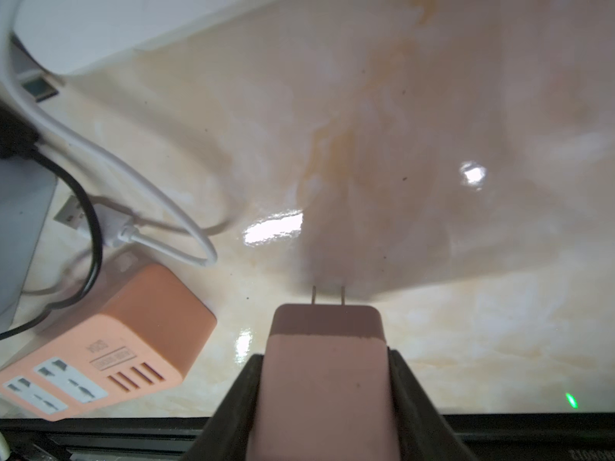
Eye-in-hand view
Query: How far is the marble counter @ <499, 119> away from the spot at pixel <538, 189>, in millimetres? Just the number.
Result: 27
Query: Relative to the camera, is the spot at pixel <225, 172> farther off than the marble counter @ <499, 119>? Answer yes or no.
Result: yes
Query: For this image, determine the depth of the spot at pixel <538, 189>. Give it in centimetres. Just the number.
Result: 8.2
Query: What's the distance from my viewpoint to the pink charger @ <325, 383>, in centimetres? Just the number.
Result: 7.9
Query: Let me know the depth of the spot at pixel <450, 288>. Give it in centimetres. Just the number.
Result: 10.8
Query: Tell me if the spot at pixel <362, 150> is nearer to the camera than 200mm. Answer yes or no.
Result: yes
